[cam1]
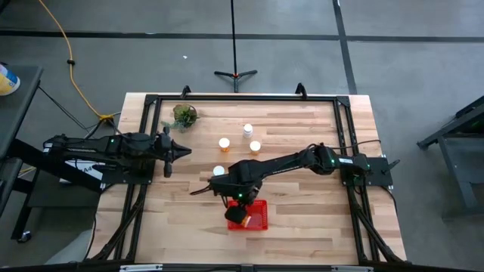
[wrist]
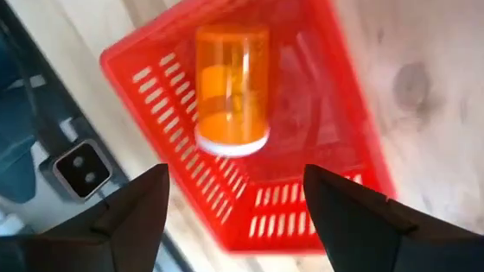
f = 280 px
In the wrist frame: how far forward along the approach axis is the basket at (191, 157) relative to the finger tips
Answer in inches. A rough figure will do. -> 3
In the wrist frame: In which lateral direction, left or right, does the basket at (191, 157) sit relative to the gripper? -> left
